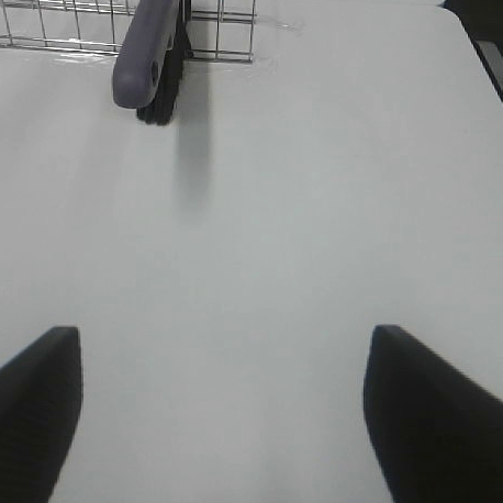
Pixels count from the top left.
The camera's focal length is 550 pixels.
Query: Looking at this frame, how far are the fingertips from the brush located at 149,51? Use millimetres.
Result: 292 mm
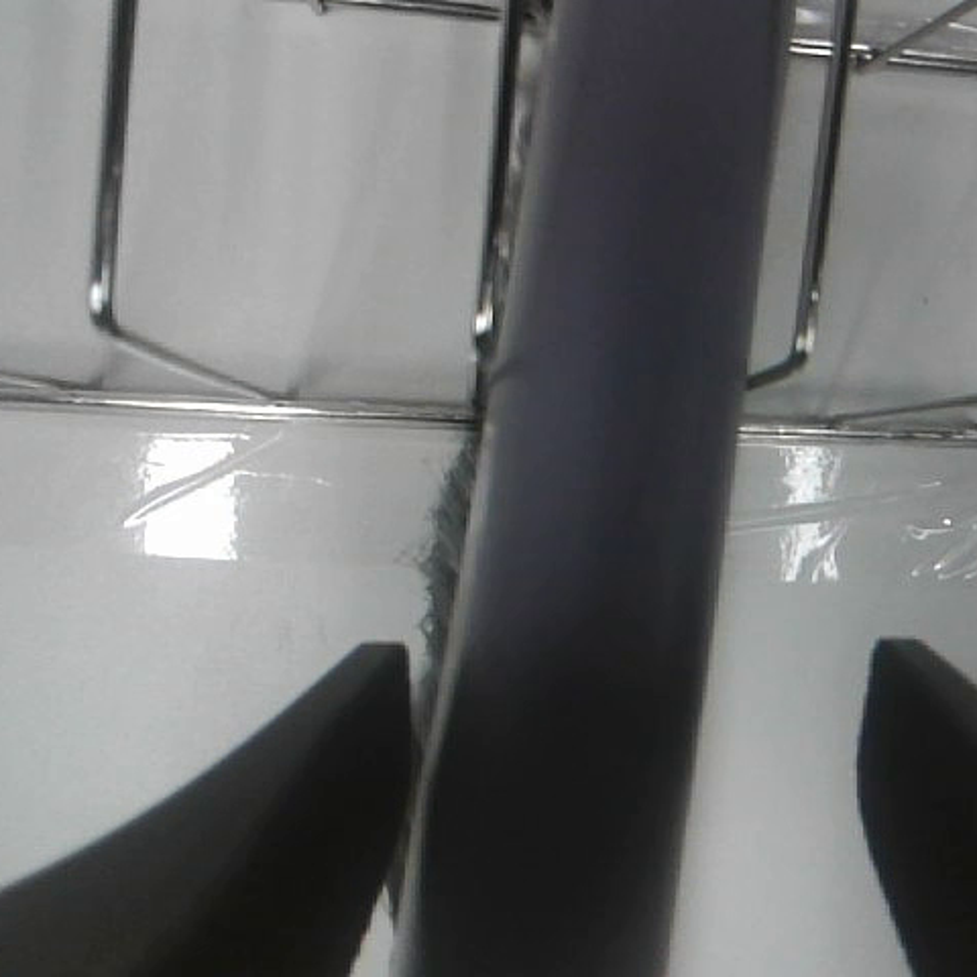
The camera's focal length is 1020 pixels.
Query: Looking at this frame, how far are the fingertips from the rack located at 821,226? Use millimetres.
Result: 121 mm
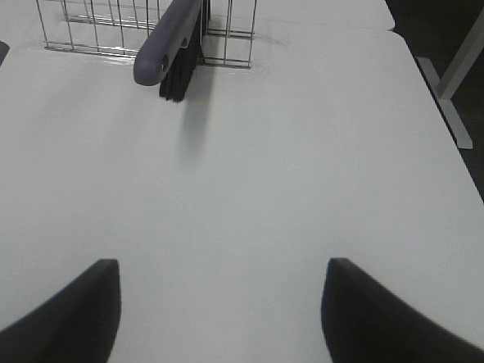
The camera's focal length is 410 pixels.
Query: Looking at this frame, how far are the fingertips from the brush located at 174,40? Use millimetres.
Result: 322 mm
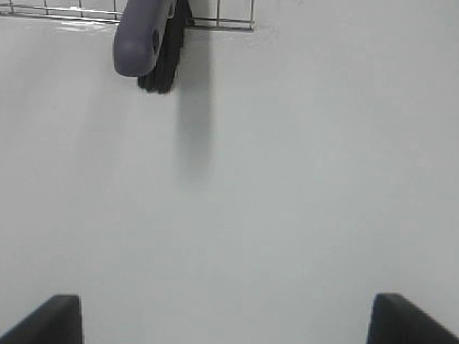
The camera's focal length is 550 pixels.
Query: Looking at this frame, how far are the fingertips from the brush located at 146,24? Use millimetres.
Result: 284 mm
